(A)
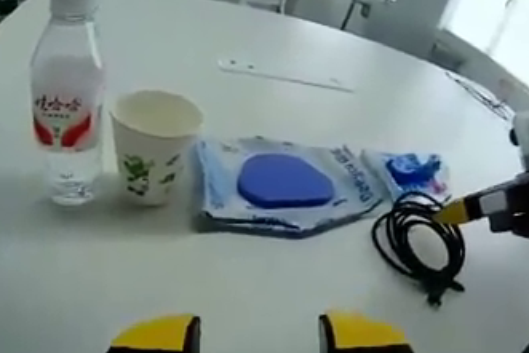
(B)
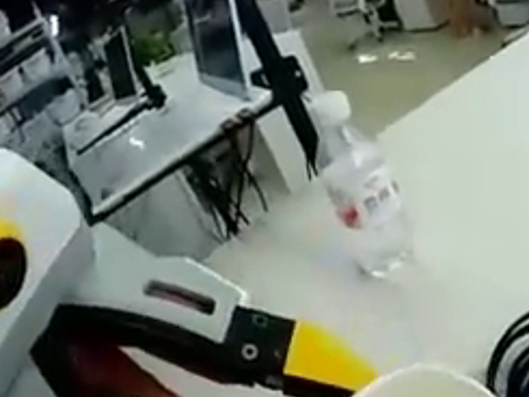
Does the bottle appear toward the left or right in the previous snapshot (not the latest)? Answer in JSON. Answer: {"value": "left"}
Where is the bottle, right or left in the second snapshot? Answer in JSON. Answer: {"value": "right"}
